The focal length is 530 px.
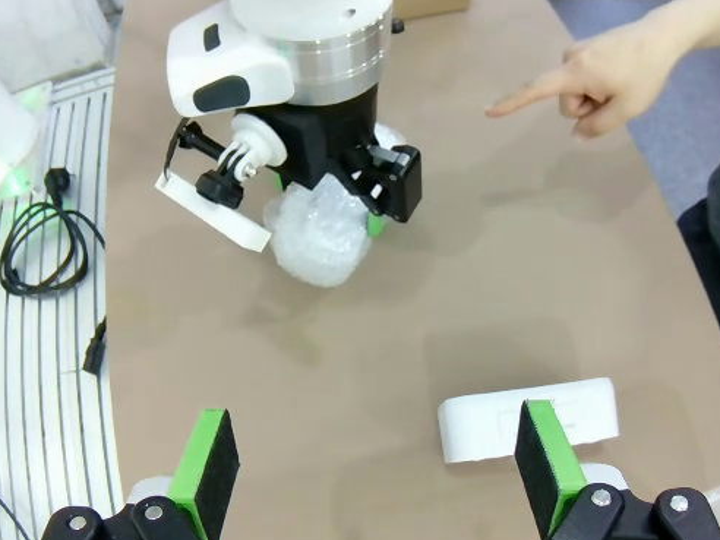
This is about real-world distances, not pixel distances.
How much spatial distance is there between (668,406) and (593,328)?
0.347 feet

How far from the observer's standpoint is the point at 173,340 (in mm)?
474

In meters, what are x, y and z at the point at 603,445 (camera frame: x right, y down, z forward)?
(0.214, 0.155, 0.421)

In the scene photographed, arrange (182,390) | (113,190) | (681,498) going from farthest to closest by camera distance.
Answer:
1. (113,190)
2. (182,390)
3. (681,498)

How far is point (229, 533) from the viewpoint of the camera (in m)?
0.40

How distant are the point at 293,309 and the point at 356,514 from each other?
19.0 cm

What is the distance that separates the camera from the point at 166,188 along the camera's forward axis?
309 mm

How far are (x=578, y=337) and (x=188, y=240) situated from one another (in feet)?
1.27

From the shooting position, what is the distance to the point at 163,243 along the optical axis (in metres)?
0.52

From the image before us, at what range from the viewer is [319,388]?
453 millimetres

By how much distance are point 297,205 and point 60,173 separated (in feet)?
1.54

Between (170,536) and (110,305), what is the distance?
0.46 meters

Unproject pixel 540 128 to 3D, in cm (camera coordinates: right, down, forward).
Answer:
(20.2, -15.9, 56.2)

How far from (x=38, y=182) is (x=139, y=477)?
527 millimetres

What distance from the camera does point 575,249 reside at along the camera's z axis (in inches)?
19.68

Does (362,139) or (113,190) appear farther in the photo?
(113,190)

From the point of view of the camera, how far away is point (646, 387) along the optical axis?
0.44 metres

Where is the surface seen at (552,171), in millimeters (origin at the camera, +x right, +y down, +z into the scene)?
(204, -104, 537)

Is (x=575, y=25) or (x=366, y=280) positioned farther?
(x=575, y=25)

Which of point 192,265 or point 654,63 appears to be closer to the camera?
point 654,63

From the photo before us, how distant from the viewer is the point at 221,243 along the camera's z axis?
51.4 cm

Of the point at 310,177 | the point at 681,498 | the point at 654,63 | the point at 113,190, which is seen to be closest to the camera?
the point at 681,498

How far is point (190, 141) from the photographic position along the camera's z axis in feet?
1.01
